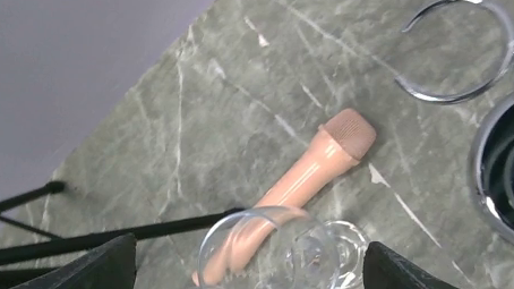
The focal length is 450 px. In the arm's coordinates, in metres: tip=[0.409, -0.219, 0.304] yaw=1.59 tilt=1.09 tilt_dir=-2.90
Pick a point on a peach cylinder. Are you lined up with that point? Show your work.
Peach cylinder: pixel (303, 173)
Going straight down, the gripper lands at: (383, 260)
Offset right in the image ≈ -0.063 m
Offset up in the image ≈ 0.077 m
Image right, in the arm's axes = (cos(yaw), sin(yaw)) = (cos(1.59), sin(1.59)) = (-0.019, 1.000)
Image up, in the arm's axes = (-sin(yaw), cos(yaw)) = (-1.000, -0.019)
Move = offset right * image right + offset up * image up = -0.063 * (-0.019, 1.000) + 0.077 * (-1.000, -0.019) = (-0.076, -0.064) m
New position = tip + move = (0.409, -0.219) + (-0.076, -0.064) = (0.333, -0.283) m
Length of the move = sqrt((-0.076)^2 + (-0.064)^2) = 0.099 m
Lined up (within 0.02 m)? 0.099 >= 0.02, so no
